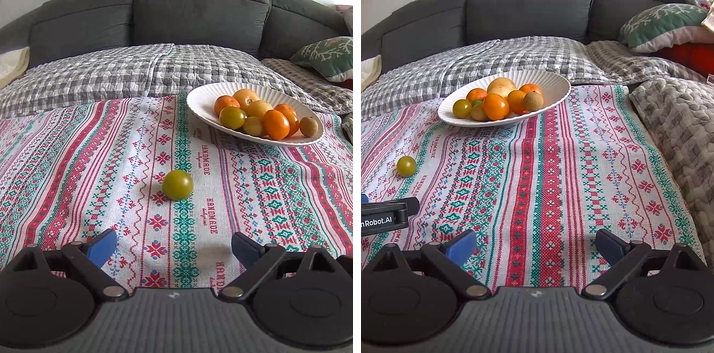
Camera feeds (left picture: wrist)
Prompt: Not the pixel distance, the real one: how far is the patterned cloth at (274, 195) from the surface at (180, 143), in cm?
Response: Roughly 12.2 centimetres.

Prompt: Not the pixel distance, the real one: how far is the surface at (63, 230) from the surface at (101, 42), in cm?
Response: Roughly 88.0 centimetres.

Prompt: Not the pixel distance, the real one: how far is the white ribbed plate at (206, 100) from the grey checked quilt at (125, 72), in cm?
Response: Roughly 17.8 centimetres.

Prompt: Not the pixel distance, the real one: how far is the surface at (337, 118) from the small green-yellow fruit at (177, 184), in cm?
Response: Roughly 35.6 centimetres.

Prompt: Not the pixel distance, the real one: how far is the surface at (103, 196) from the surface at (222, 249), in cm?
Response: Roughly 12.0 centimetres.

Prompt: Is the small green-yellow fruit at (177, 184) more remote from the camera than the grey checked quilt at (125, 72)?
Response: No.

